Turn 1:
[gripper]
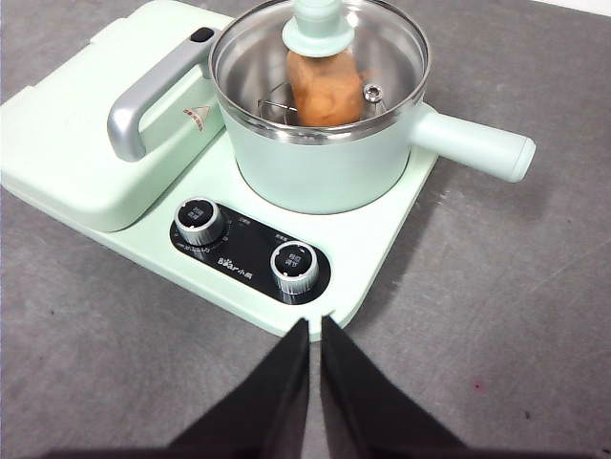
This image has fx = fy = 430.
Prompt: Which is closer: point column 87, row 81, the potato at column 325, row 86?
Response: potato at column 325, row 86

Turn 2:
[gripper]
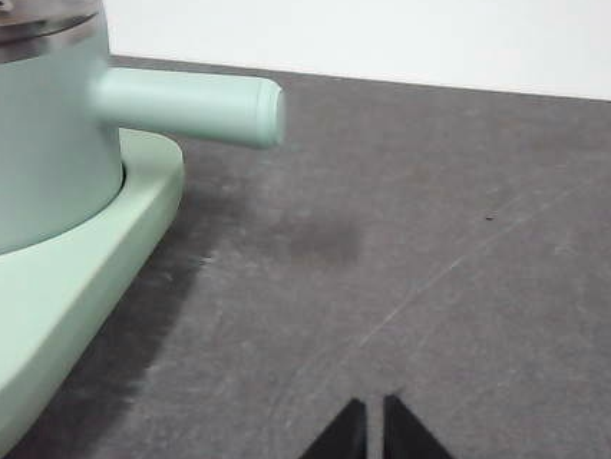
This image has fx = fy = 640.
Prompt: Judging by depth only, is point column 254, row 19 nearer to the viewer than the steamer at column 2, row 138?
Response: No

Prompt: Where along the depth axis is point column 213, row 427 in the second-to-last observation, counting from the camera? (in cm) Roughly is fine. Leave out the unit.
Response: 7

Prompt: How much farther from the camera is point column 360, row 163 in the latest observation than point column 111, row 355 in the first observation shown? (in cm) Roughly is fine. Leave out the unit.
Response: 18

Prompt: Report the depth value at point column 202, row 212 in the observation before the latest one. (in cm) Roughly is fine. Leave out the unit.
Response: 32

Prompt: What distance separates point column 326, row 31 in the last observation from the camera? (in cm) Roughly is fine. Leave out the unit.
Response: 71

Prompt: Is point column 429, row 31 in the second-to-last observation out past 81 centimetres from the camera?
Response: No

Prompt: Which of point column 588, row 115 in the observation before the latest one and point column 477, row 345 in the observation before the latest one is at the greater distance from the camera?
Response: point column 588, row 115 in the observation before the latest one

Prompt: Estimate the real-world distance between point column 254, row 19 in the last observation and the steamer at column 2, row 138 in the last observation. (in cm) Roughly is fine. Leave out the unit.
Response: 48

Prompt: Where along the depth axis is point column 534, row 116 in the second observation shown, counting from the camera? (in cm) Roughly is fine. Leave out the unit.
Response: 64

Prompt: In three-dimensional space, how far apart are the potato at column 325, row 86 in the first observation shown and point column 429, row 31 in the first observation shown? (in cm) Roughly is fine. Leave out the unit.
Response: 34

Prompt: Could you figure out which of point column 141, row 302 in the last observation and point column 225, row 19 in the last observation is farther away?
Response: point column 225, row 19 in the last observation

